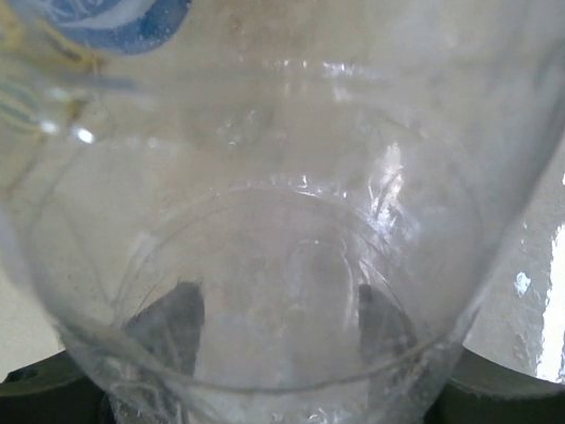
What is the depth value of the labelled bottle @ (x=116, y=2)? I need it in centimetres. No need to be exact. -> 15 cm.
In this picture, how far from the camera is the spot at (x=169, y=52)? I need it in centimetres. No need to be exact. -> 31 cm.
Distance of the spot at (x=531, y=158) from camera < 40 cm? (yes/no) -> Yes.
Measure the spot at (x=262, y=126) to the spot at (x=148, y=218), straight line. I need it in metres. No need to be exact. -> 0.09 m.
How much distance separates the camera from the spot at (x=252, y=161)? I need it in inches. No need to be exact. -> 10 in.
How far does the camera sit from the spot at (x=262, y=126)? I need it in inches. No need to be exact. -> 11 in.
